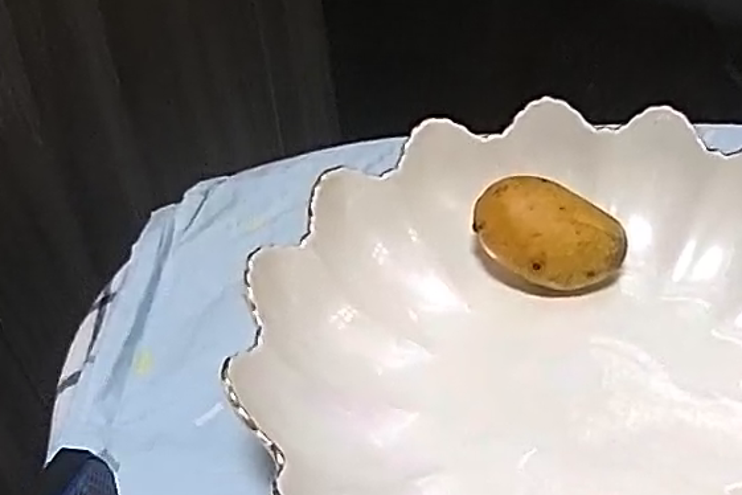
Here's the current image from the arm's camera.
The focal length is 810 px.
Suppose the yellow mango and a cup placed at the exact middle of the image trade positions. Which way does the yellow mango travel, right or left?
Left
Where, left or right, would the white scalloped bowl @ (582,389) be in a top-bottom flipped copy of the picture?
Right
